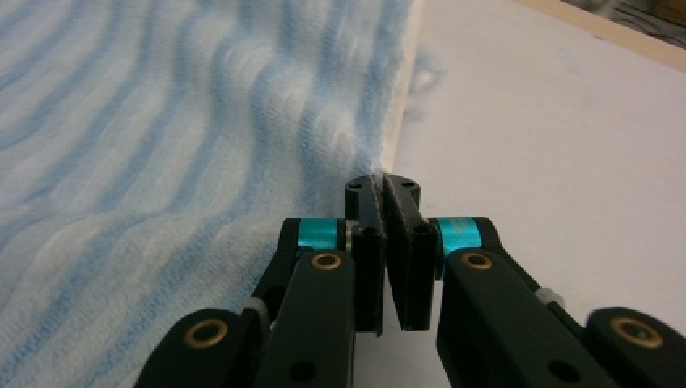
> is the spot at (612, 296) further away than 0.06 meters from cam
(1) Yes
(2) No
1
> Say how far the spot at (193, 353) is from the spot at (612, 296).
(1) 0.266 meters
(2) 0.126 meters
2
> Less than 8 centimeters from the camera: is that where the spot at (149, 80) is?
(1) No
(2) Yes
1
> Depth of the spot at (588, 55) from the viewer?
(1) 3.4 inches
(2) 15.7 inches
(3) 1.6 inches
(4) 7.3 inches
4
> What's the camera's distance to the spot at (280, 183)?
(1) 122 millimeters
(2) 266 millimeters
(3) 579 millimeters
1
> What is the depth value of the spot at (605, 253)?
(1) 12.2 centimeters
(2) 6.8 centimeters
1
